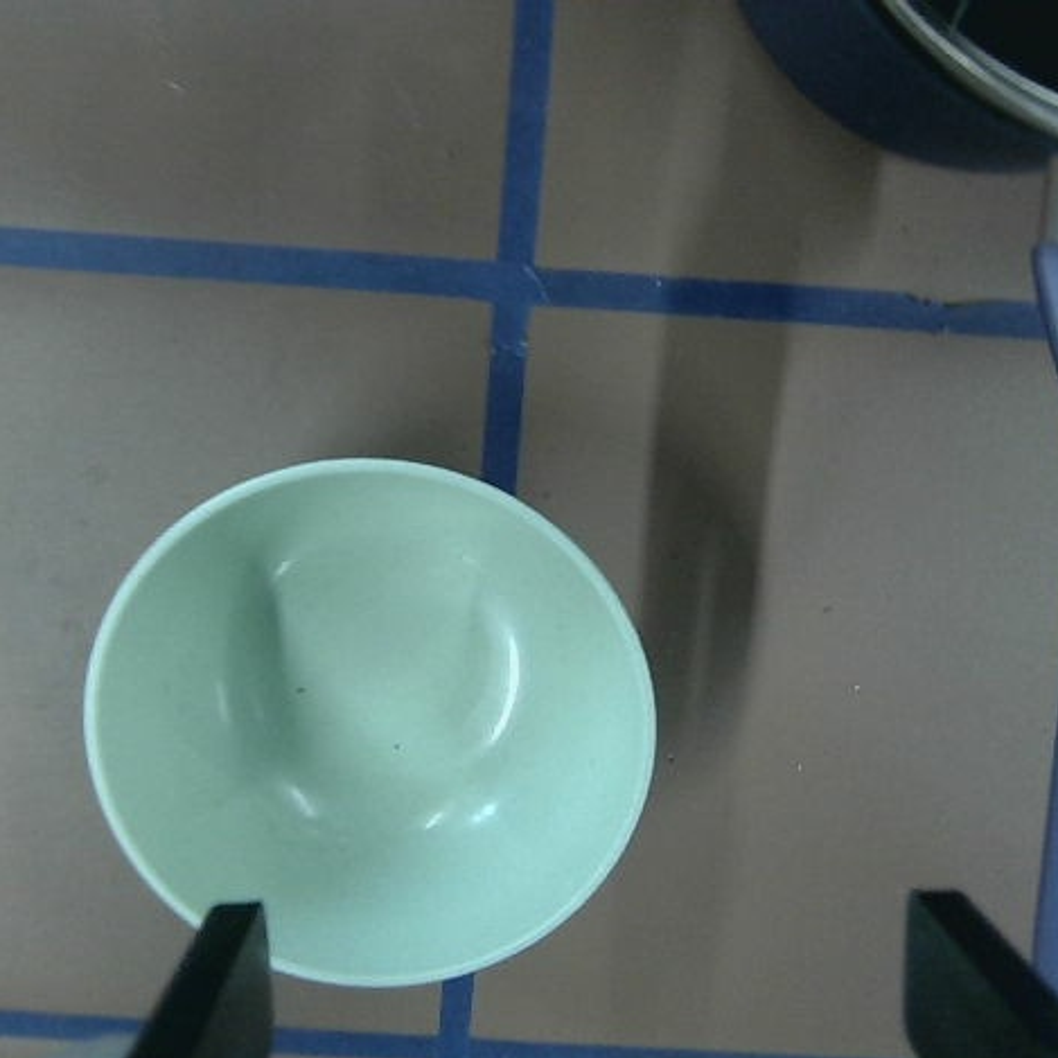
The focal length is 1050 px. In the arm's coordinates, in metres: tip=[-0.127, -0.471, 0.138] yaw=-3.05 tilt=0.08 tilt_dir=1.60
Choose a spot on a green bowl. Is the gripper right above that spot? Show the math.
Green bowl: pixel (371, 698)
Spot straight below the gripper: (550, 672)
Offset right in the picture: about -0.050 m
Offset up in the picture: about -0.011 m
Picture right, in the arm's axes = (cos(yaw), sin(yaw)) = (cos(-3.05), sin(-3.05)) = (-0.996, -0.091)
Picture up, in the arm's axes = (-sin(yaw), cos(yaw)) = (0.091, -0.996)
Move = offset right * picture right + offset up * picture up = -0.050 * (-0.996, -0.091) + (-0.011) * (0.091, -0.996) = (0.049, 0.016) m
Target = tip + move = (-0.127, -0.471) + (0.049, 0.016) = (-0.078, -0.455) m
Length of the move = sqrt(0.049^2 + 0.016^2) = 0.052 m
Lined up (within 0.02 m)? 0.052 >= 0.02, so no
